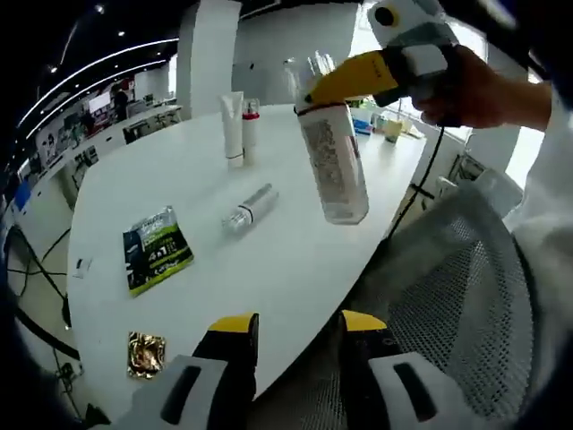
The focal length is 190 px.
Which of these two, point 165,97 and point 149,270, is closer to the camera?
point 149,270

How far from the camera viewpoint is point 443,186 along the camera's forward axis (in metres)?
1.04

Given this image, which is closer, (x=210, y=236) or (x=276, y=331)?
(x=276, y=331)

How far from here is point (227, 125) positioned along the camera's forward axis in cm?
33.8

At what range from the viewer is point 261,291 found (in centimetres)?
21.0

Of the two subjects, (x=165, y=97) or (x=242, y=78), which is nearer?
(x=242, y=78)

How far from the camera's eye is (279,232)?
0.28 m

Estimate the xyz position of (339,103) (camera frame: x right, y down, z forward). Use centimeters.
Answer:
(2.5, -6.9, 8.7)

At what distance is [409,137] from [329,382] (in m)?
1.42

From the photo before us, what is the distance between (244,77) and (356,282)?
3.54 meters

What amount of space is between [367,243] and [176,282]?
0.28m

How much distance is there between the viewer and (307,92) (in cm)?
8.3

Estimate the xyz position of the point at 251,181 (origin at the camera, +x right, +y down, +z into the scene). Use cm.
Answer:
(-9.1, -9.5, 37.9)

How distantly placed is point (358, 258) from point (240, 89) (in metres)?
3.55

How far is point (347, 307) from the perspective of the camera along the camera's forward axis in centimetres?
22.0

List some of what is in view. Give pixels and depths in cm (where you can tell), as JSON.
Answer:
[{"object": "white table", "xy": [295, 260], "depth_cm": 24.7}, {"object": "green sachet", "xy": [157, 249], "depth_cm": 23.0}, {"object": "small clear bottle", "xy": [251, 208]}, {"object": "grey mesh chair", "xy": [448, 295]}, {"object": "red-capped bottle", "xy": [251, 129], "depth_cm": 38.1}, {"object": "clear pump bottle", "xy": [335, 151]}]

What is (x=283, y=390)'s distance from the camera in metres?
0.13

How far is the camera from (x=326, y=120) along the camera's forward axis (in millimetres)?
95
